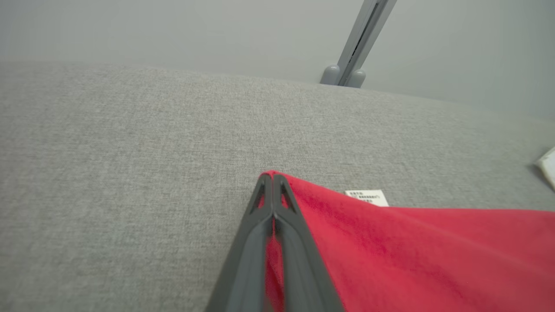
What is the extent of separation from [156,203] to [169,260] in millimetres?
31

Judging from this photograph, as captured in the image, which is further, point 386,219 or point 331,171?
point 331,171

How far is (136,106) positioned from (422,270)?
20.9 cm

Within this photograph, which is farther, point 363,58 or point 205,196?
point 363,58

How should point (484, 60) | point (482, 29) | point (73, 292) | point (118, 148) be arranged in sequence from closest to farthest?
point (73, 292) → point (118, 148) → point (482, 29) → point (484, 60)

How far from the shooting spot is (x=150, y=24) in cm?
42.4

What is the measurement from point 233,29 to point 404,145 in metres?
0.431

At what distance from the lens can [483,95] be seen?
2.071ft

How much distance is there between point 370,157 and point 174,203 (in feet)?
0.458

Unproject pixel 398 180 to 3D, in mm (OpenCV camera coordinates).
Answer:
(87, 10, 152)

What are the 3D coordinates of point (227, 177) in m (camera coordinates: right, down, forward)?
(-0.030, 0.007, 0.127)

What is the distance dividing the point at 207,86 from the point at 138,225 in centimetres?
13.4

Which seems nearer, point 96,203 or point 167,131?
point 96,203

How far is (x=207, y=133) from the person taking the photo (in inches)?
5.82

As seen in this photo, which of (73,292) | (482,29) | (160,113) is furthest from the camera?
(482,29)

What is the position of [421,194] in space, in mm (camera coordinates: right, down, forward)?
(101, 20, 147)

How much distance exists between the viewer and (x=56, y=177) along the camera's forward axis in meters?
0.109

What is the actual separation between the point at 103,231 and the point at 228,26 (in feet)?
1.561

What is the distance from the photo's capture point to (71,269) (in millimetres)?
86

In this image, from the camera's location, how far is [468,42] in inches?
19.52

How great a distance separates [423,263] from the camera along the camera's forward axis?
10.9 centimetres

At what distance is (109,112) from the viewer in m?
0.145

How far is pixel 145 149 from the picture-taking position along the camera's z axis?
13.0 centimetres
